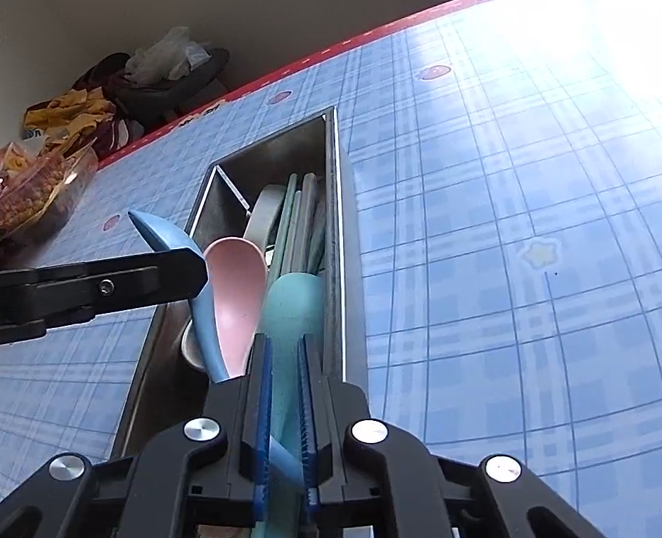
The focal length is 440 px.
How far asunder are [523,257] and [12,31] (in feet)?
4.608

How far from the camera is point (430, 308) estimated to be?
0.180 m

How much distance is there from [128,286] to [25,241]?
0.528 meters

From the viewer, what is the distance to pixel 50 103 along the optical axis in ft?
3.019

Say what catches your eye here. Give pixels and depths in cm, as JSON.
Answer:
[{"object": "spoons", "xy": [243, 300], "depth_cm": 21.2}]

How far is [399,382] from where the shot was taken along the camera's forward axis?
16.3 cm

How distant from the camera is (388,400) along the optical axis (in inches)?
6.30

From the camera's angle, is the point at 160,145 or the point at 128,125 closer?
the point at 160,145

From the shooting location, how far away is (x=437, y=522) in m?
0.060

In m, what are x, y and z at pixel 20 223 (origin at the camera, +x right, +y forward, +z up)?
(-0.415, 0.477, 0.055)

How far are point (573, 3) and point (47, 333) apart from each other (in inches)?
22.02

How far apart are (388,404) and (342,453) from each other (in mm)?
82

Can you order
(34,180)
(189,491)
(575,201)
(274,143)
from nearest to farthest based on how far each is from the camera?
(189,491), (575,201), (274,143), (34,180)

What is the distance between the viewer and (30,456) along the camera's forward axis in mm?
224

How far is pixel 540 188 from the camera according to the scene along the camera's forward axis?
191mm

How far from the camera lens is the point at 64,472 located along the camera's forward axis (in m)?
0.062

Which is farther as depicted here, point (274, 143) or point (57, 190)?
point (57, 190)

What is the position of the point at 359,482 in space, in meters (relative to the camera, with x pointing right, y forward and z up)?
(0.006, 0.074, -0.040)
